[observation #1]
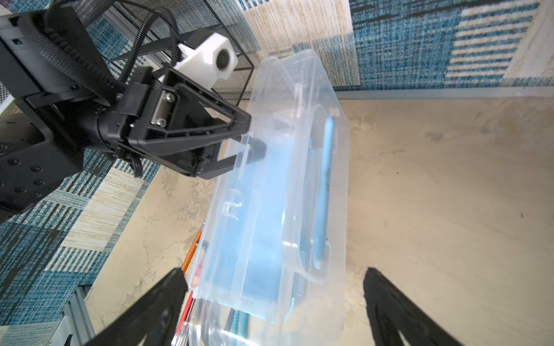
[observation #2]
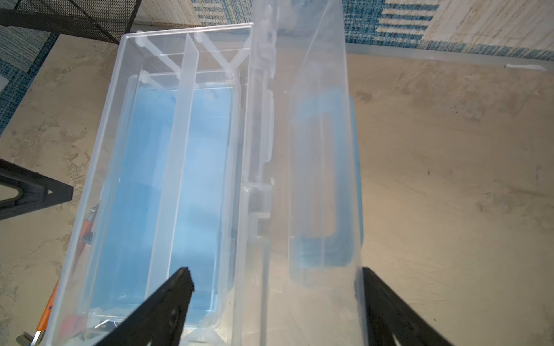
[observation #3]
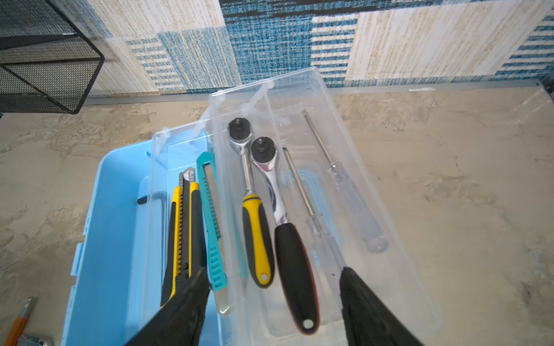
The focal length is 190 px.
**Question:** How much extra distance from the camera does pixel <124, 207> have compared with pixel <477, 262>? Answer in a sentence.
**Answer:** Along the viewing axis, pixel <124, 207> lies beyond pixel <477, 262> by 6 cm.

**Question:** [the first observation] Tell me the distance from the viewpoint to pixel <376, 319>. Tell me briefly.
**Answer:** Pixel <376, 319> lies at roughly 8 cm from the camera.

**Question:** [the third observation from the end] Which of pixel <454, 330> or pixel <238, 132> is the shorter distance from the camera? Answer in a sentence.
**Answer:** Weighing pixel <454, 330> against pixel <238, 132> for camera distance, the nearer is pixel <238, 132>.

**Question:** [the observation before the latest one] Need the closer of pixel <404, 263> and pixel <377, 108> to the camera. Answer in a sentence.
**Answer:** Of pixel <404, 263> and pixel <377, 108>, the camera is closer to pixel <404, 263>.

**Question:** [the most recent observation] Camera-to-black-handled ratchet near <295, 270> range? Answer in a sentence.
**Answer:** Measured from the camera, the black-handled ratchet near <295, 270> is 14 cm away.

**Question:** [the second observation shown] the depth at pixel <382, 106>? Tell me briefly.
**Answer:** Pixel <382, 106> lies at roughly 28 cm from the camera.

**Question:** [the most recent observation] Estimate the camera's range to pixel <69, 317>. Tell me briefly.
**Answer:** The scene depth at pixel <69, 317> is 19 cm.

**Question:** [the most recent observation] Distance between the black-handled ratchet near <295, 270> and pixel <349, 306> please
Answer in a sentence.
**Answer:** From the black-handled ratchet near <295, 270> to pixel <349, 306> it is 6 cm.

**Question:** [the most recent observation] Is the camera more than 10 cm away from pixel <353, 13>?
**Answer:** yes

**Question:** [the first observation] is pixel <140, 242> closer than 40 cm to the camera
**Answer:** no

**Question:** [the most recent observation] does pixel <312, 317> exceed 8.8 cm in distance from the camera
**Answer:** yes

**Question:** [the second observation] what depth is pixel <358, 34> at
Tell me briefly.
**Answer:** Pixel <358, 34> has a depth from the camera of 33 cm.

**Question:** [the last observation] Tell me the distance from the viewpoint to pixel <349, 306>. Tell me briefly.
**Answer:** Pixel <349, 306> appears at a camera distance of 8 cm.

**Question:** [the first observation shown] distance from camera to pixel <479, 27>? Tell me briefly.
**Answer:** Measured from the camera, pixel <479, 27> is 26 cm away.

